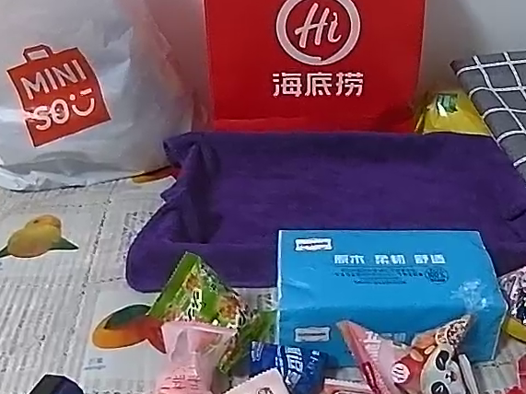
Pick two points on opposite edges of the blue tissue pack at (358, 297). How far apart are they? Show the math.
Physical span ≈ 15.0 cm
Endpoints: (278, 297), (503, 297)
Apparent span = 503 − 278 = 225 px
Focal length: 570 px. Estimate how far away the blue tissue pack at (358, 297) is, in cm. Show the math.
Depth = focal length × physical span ÷ apparent span = 570 × 15.0 ÷ 225 = 38.0 cm
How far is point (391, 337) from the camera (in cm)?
36.8
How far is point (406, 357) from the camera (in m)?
0.324
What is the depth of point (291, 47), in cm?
55.5
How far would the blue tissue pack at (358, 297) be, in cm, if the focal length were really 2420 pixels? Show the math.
Depth = focal length × physical span ÷ apparent span = 2420 × 15.0 ÷ 225 = 161.3 cm
